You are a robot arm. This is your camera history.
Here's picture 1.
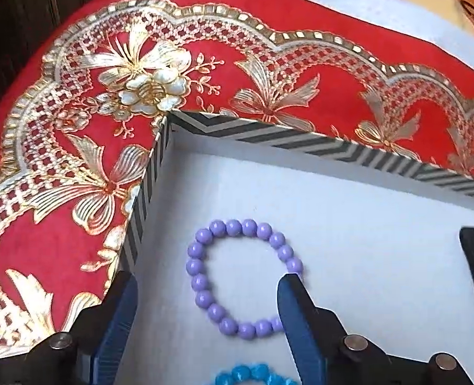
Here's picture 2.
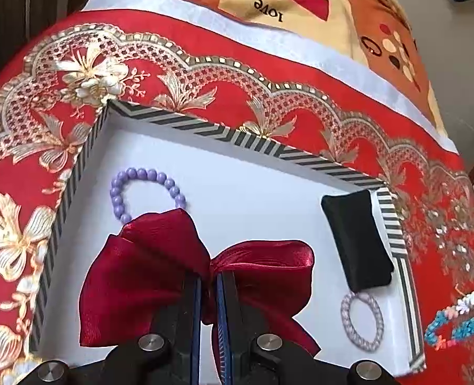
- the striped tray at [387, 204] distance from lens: 13.9 inches
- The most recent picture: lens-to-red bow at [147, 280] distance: 4.6 inches
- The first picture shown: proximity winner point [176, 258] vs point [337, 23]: Point [176, 258]
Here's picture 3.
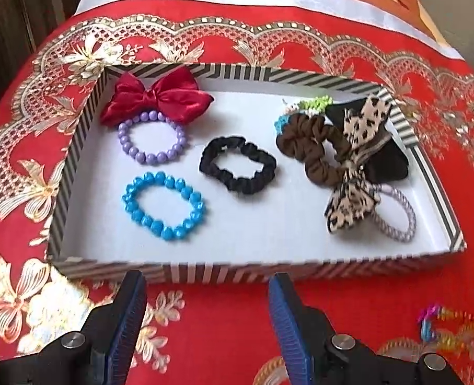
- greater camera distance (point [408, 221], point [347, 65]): Point [347, 65]
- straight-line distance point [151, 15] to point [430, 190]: 16.3 inches
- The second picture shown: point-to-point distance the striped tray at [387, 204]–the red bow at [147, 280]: 12.6 inches
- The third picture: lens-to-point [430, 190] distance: 11.0 inches
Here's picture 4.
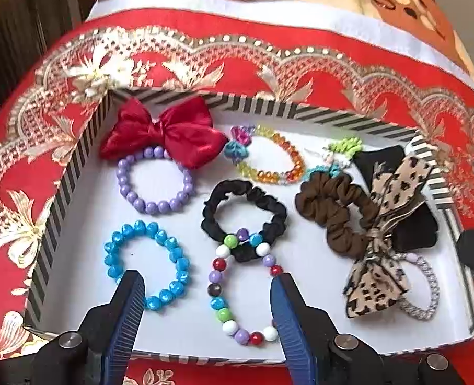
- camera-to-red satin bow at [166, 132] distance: 10.7 inches
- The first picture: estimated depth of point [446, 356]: 2.6 inches
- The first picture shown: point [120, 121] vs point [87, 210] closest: Point [87, 210]
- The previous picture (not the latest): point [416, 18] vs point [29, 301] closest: Point [29, 301]
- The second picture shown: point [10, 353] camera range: 6.1 inches
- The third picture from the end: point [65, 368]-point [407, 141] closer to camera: Point [65, 368]
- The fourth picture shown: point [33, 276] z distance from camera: 6.3 inches
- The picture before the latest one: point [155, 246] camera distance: 9.0 inches
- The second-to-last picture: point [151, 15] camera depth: 15.6 inches
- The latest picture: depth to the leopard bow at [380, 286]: 7.7 inches
